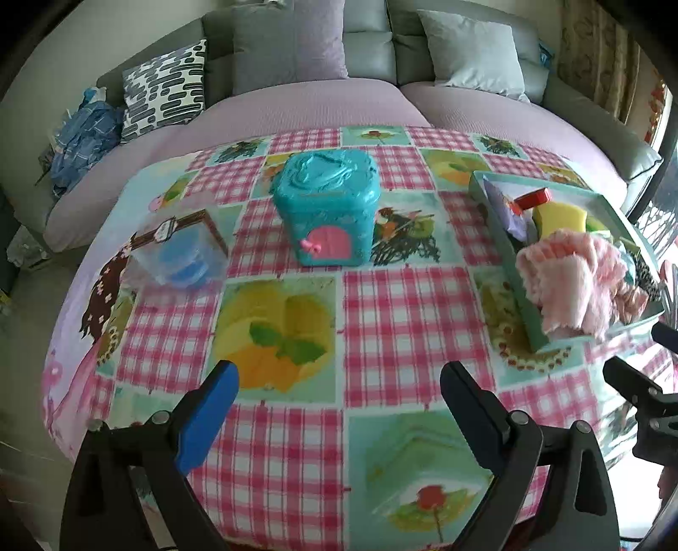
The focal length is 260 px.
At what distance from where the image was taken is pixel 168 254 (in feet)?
0.68

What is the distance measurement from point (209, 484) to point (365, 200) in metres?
0.25

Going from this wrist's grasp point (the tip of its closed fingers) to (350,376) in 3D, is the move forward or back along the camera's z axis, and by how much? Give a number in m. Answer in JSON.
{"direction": "forward", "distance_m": 0.064}

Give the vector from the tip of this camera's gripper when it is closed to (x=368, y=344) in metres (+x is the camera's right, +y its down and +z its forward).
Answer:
(0.026, 0.008, 0.078)

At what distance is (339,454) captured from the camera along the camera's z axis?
16.0 cm

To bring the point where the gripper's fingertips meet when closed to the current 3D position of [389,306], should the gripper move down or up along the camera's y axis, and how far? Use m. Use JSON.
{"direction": "up", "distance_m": 0.022}

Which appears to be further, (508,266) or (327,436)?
(508,266)

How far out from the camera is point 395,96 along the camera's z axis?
58.7 cm

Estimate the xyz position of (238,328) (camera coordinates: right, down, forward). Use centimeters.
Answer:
(-9.1, 3.4, 22.5)

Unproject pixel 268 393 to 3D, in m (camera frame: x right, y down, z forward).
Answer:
(-0.055, 0.081, 0.190)

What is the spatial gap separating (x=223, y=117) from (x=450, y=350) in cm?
79.6

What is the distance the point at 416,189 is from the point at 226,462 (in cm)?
36.1

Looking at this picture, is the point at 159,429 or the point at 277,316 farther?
the point at 277,316

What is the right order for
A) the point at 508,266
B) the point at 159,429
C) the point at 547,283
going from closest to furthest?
the point at 159,429 < the point at 547,283 < the point at 508,266

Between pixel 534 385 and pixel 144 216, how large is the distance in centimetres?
56.4

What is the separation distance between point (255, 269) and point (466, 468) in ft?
0.87

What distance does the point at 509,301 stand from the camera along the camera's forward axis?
0.707ft

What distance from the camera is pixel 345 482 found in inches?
5.82

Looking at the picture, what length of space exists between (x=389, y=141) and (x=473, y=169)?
0.489 feet

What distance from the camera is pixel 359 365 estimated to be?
199 millimetres

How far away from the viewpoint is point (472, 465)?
0.468 feet

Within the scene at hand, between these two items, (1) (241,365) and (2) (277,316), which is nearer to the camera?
(1) (241,365)

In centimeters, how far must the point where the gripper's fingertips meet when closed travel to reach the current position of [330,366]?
7.4

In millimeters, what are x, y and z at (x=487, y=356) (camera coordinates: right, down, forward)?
(128, 55, 191)

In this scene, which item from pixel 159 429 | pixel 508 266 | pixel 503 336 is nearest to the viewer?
pixel 159 429

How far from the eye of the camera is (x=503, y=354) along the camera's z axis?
190mm

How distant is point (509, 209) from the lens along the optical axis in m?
0.23
